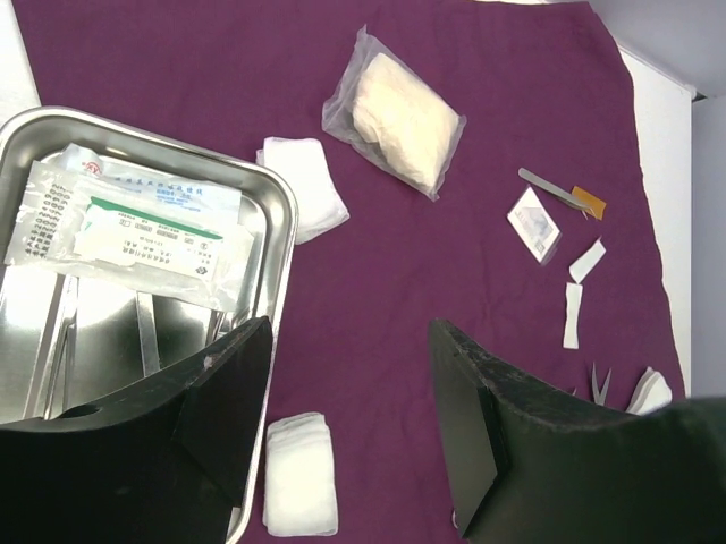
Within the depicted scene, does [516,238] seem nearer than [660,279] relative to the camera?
Yes

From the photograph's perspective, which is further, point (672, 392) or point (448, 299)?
point (672, 392)

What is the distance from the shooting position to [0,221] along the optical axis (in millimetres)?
232

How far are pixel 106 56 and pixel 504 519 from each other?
33.0 centimetres

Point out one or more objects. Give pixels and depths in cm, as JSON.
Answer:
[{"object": "small shiny rectangular steel tray", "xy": [281, 226], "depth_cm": 30.0}]

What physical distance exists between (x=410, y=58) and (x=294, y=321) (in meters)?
0.25

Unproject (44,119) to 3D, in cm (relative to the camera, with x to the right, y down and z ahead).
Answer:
(-16.6, -8.2, 22.7)

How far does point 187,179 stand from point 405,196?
177 millimetres

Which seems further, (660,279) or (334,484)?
(660,279)

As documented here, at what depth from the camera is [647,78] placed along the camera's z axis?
0.59 m

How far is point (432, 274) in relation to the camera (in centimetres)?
39.3

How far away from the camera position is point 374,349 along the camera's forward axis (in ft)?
1.18

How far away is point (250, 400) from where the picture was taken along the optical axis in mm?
122

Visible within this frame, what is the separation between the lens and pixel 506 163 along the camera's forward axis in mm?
444

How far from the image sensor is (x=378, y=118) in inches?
13.73

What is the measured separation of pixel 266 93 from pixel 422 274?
19.2cm

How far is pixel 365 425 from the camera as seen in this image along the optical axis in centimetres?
35.2

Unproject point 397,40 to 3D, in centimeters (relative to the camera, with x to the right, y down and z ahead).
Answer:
(2.8, -20.9, 38.6)
